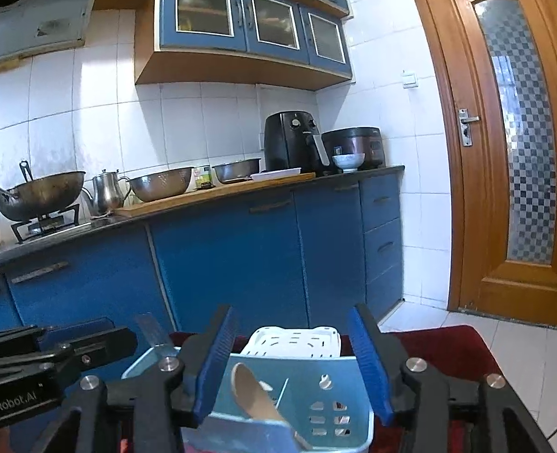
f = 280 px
does the pale spoon at (262, 398) exceed 30 cm in distance from the camera
Answer in JSON.

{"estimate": false}

What's the camera's distance to the point at (104, 245), in centimetres? Answer in JSON.

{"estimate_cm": 54.8}

Estimate the distance that separates the point at (144, 245) and the pale spoon at (262, 398). Report lengths in centimetres. Answer in JSON.

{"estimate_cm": 55.4}

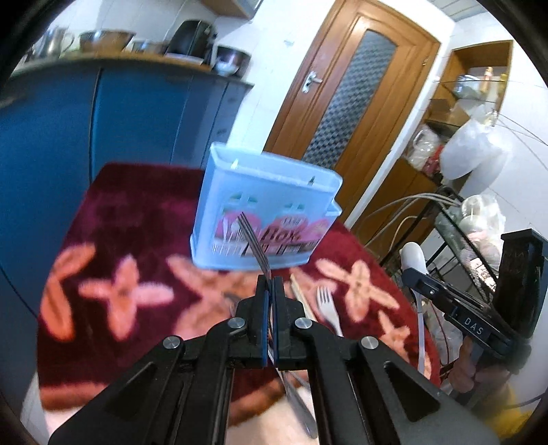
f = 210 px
does the point at (331, 104) exceed 320 cm in distance from the camera
Answer in JSON.

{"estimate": false}

What's the camera's distance to the wooden door at (349, 102), in centimetres? Answer in JSON.

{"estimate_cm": 125.4}

Estimate the distance that separates the wooden door at (349, 102) and the pale blue utensil box at (267, 205). Report lengths in centimetres. Answer in JSON.

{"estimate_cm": 146.7}

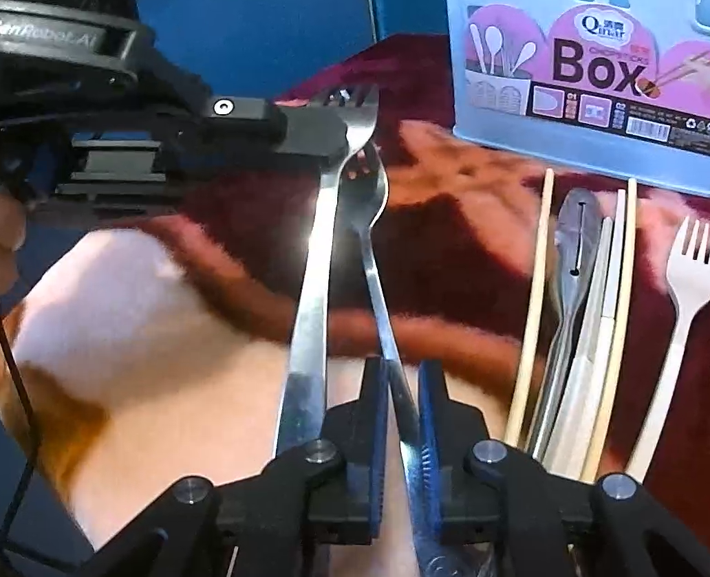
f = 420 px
does the point at (230, 327) exceed 30 cm in distance from the camera
Answer in JSON.

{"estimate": false}

What's the camera's distance to the point at (232, 300), in centimetres? Answer in JSON.

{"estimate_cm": 18.2}

Estimate the distance that separates the point at (237, 383) and the point at (687, 382). Report lengths in centimetres. Answer in JSON.

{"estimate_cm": 16.6}

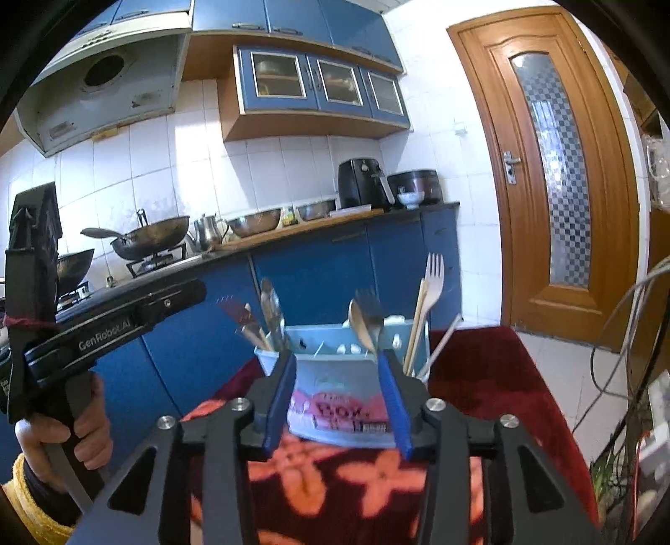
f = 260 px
does the dark wok at (153, 237) exceed 51 cm in distance from the camera
Answer in JSON.

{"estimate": true}

What's the camera's distance to the point at (373, 154), in centimetres? Answer in JSON.

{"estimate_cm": 162.3}

Estimate the distance that separates the point at (256, 203) and the dark wok at (153, 237). Report lengths in centimetres. Answer in JSON.

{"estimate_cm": 64.0}

